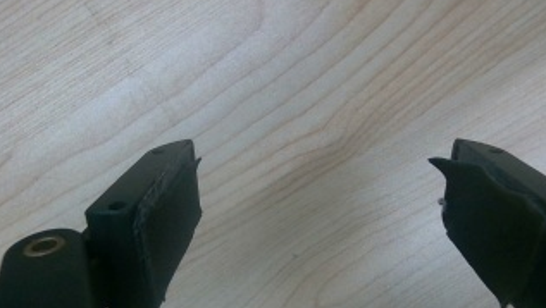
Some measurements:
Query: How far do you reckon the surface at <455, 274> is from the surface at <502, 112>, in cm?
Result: 7.4 cm.
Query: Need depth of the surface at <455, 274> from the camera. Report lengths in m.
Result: 0.153 m.
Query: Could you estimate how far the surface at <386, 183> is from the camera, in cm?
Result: 16.0 cm.
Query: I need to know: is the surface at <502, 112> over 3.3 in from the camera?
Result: Yes.
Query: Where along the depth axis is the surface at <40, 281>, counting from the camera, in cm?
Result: 6.4 cm.
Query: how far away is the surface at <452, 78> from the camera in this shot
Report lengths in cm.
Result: 16.3 cm.
